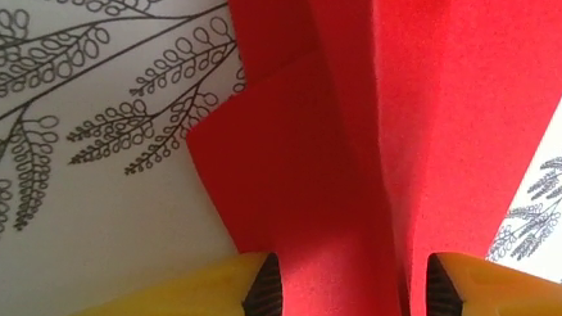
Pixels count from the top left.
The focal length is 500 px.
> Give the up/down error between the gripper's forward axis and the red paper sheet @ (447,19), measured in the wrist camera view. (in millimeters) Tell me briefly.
Offset is 41 mm up.
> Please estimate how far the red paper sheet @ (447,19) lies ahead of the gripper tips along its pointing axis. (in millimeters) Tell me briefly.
29 mm ahead.
